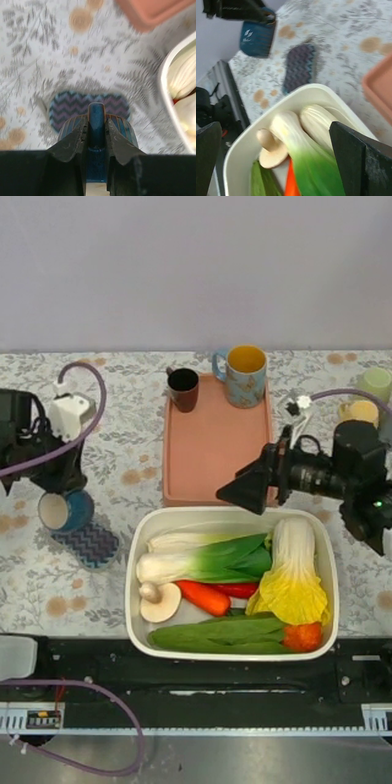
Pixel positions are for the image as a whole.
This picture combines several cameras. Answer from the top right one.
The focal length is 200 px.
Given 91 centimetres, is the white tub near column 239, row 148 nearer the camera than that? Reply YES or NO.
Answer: YES
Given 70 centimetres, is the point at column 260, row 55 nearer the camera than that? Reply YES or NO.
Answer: YES
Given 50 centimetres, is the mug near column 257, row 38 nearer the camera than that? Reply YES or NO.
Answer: YES
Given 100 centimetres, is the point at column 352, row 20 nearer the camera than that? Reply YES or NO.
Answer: YES
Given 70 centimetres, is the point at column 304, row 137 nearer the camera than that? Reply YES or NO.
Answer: YES
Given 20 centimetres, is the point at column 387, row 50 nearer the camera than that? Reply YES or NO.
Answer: NO
